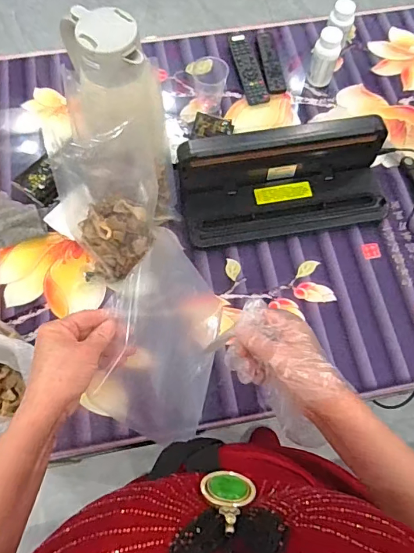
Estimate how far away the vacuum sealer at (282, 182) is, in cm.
76.0
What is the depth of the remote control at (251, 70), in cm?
90.3
